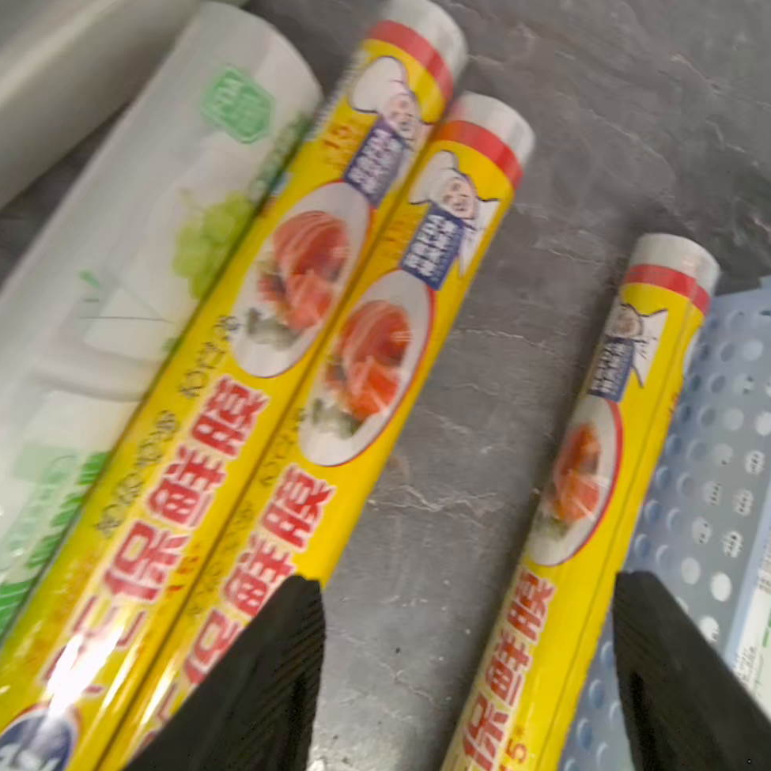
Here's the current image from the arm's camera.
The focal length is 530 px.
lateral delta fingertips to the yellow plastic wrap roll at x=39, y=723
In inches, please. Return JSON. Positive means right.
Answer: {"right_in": -4.6}
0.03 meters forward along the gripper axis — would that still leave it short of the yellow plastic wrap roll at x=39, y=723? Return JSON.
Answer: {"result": false}
